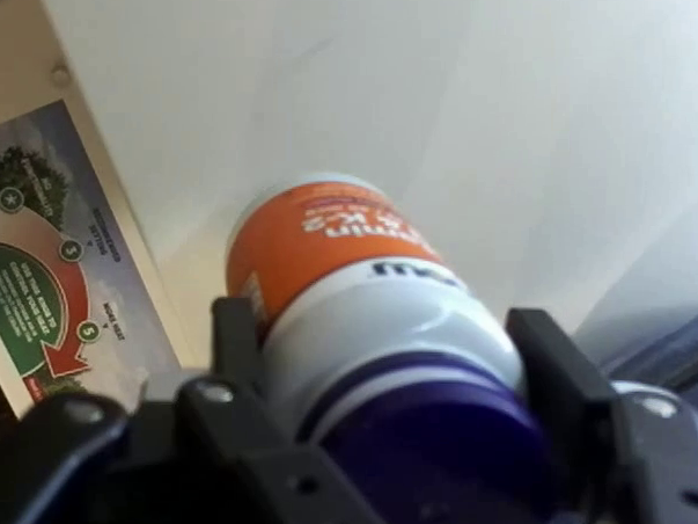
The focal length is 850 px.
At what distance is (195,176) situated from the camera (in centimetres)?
22.3

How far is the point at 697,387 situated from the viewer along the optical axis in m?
0.250

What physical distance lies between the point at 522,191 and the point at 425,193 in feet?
0.092

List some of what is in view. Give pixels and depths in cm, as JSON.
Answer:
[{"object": "bottle", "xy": [359, 240], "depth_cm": 17.5}, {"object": "windowsill", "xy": [330, 8], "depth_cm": 21.8}]

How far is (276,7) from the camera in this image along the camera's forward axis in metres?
0.215

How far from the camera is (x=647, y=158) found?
252mm

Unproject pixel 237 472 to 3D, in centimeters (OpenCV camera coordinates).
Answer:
(-1.3, 2.5, 9.9)

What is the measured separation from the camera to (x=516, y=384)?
0.507 feet

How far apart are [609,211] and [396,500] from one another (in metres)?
0.146

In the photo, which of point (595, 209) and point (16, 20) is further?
point (16, 20)

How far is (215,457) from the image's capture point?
0.344 feet

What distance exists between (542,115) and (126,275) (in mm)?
228

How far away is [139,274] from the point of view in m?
0.400

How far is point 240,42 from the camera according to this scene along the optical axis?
21.5 centimetres

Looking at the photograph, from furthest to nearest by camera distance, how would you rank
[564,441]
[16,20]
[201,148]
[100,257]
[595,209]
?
[100,257] → [16,20] → [595,209] → [201,148] → [564,441]

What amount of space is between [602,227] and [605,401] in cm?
12.7

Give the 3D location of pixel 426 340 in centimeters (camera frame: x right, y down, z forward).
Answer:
(1.3, 1.3, 14.5)

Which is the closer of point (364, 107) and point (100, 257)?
point (364, 107)
